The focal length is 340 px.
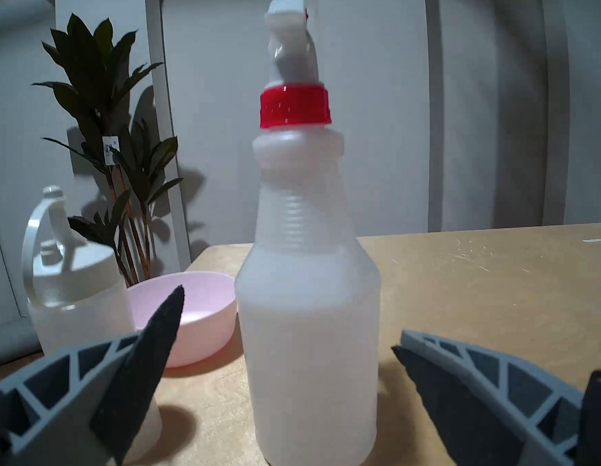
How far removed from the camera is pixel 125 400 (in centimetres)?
7.7

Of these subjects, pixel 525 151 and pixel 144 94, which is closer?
pixel 144 94

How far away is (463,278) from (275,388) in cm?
33.8

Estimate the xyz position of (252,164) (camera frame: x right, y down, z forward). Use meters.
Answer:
(-0.257, -0.366, 1.782)

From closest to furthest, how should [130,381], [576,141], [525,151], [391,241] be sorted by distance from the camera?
[130,381]
[391,241]
[576,141]
[525,151]

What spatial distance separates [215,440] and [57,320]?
12.1cm

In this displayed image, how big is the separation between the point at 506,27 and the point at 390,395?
2.142 metres

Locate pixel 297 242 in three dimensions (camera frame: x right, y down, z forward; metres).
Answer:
(-0.001, 0.004, 0.138)

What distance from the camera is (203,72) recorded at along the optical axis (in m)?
1.662

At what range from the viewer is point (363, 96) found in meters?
1.530

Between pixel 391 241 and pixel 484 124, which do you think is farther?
pixel 484 124

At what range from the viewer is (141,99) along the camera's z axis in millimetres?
1498

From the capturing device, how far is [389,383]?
0.241 m

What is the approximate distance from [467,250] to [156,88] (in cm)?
156.5

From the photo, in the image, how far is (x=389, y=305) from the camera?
14.15 inches

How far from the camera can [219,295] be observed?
34.0 cm

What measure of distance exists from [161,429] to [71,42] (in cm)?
149.5

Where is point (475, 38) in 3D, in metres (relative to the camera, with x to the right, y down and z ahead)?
(0.936, -1.034, 1.645)

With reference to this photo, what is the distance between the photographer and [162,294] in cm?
33.4

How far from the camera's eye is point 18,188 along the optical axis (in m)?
1.762

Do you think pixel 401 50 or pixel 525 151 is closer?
pixel 401 50

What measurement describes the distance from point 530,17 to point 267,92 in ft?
7.438

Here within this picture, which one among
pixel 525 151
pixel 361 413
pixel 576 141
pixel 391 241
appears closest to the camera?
pixel 361 413
